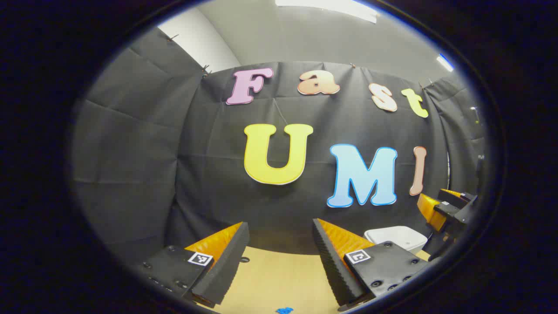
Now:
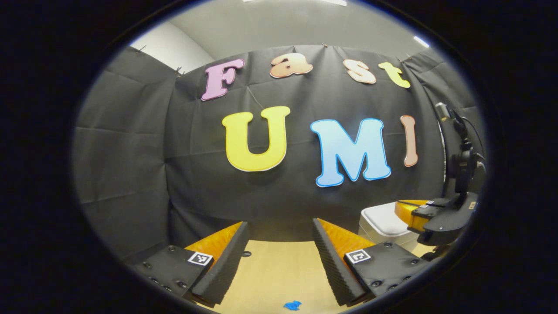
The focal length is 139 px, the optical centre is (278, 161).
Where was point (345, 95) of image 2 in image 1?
[366, 121]
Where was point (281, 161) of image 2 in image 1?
[297, 178]
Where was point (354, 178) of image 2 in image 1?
[362, 202]
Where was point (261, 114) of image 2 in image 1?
[284, 129]
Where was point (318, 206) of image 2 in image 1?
hidden
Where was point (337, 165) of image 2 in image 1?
[349, 189]
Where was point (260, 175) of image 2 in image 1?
[273, 188]
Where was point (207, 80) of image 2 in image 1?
[234, 84]
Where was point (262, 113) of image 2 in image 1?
[286, 128]
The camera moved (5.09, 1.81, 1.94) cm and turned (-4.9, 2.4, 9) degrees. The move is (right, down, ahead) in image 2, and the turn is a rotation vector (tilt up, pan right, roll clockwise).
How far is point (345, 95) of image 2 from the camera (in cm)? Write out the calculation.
Match in image 1: (366, 121)
Lens distortion: too large to triangulate
Depth by eye ≈ 52.9 cm
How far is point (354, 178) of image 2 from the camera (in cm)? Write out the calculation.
Match in image 1: (362, 202)
Lens distortion: too large to triangulate
Depth by eye ≈ 51.8 cm
